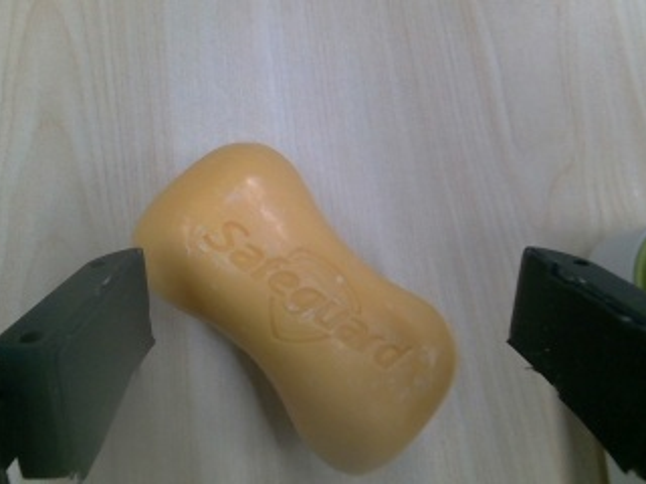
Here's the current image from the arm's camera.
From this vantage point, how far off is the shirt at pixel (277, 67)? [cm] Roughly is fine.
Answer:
I can't spot any shirt.
What's the range from the camera to the spot at pixel (227, 216)? [cm] Roughly is fine.
Answer:
about 11 cm
At which pixel can you see the soap bar, and how far away, in cm?
Answer:
(297, 307), 11 cm
Looking at this photo, what's the depth of the spot at pixel (301, 160)? [cm] Roughly is fine.
Answer:
about 15 cm
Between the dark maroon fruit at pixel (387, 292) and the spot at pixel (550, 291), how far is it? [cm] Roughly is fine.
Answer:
This photo doesn't show any dark maroon fruit.
